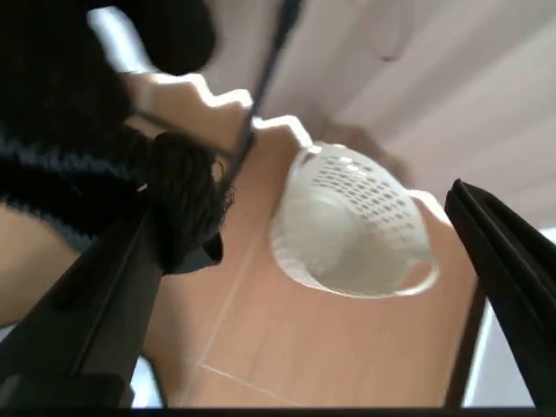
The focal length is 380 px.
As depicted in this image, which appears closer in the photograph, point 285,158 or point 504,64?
point 504,64

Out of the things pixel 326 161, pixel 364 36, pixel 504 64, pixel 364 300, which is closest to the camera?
pixel 504 64

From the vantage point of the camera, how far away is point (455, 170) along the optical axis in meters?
1.206

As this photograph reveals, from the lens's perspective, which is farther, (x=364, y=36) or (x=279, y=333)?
(x=279, y=333)

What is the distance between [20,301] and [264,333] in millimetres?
734

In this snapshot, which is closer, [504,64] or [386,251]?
[504,64]

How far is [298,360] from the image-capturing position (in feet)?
4.146

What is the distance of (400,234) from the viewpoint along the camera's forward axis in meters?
1.195

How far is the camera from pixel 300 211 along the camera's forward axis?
136.0cm

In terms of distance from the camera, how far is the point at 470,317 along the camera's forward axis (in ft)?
4.834

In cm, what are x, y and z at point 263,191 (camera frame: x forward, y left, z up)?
(135.6, 5.0, 5.9)

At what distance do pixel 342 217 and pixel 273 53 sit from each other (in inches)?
35.88

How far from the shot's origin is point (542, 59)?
702 millimetres

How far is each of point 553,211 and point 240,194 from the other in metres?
1.012

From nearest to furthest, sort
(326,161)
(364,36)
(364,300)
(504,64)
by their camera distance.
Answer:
1. (504,64)
2. (364,36)
3. (326,161)
4. (364,300)

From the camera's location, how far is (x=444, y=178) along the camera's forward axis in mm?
1277

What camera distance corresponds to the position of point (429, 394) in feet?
4.556

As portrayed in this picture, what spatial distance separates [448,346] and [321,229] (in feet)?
2.276

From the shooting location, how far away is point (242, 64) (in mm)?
1179

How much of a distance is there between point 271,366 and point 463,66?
1.018 metres

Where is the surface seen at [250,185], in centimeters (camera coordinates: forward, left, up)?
(134.7, 9.5, 7.9)

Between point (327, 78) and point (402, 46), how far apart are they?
0.977 feet

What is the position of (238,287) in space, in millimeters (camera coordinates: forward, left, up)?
(1255, 131, -263)
